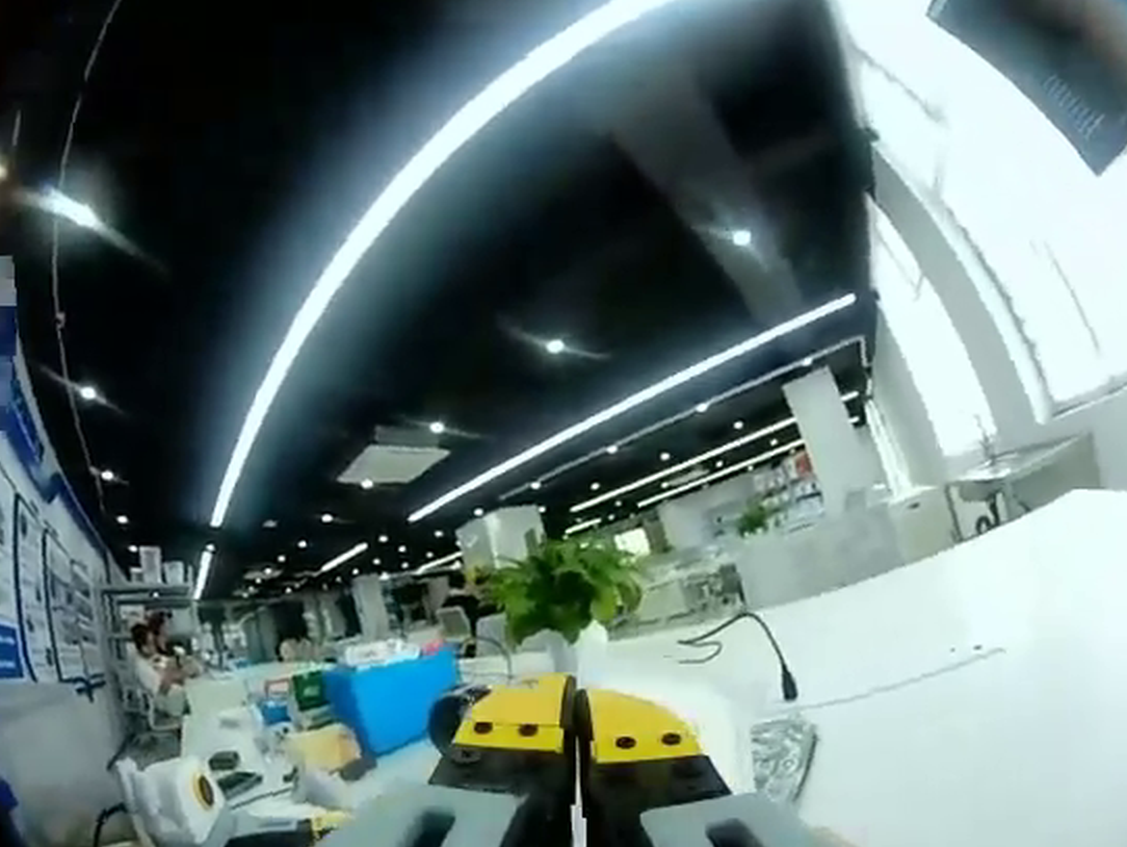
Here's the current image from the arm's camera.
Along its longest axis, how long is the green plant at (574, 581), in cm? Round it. 29 cm
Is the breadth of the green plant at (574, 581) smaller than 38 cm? yes
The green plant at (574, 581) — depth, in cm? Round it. 87 cm
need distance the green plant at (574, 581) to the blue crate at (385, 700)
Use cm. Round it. 44 cm
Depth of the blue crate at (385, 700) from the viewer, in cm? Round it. 60 cm
